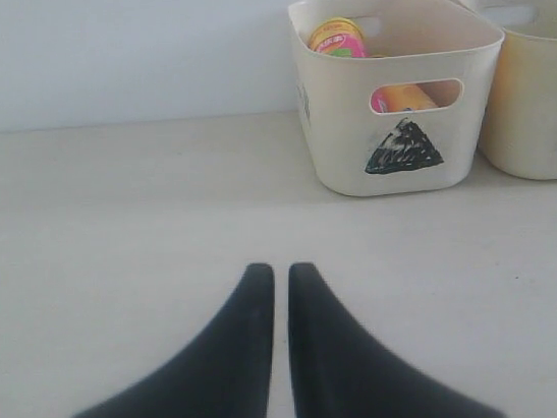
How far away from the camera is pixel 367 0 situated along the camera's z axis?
1.987 ft

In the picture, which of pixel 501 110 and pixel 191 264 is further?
pixel 501 110

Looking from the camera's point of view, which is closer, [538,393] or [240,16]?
[538,393]

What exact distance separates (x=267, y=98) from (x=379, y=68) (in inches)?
11.84

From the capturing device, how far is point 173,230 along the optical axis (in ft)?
1.60

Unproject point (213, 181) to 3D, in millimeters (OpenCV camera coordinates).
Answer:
(-73, -31, 561)

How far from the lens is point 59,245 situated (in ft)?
1.58

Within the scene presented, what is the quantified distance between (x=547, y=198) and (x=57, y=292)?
456mm

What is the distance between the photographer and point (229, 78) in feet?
2.19

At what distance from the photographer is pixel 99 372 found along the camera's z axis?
1.171 feet

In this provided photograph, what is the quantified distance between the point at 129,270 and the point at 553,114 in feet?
1.33

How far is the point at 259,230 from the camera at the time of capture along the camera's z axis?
1.566 feet

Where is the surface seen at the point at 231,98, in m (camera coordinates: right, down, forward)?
(-0.064, -0.153, 0.683)

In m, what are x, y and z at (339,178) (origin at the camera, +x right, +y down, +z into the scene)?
(0.061, -0.031, 0.500)

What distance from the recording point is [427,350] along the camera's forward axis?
13.79 inches

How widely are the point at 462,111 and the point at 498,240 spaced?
11.8 cm

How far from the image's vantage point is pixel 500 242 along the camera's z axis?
43.8cm

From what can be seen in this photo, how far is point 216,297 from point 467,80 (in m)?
0.28

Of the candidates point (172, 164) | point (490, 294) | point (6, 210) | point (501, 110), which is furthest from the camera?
point (172, 164)

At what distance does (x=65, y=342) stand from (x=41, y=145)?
37.2 centimetres

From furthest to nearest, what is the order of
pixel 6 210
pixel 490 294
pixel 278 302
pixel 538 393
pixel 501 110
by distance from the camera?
pixel 6 210 → pixel 501 110 → pixel 490 294 → pixel 538 393 → pixel 278 302

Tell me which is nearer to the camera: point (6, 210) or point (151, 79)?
point (6, 210)

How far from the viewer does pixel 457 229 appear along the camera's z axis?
1.500 feet
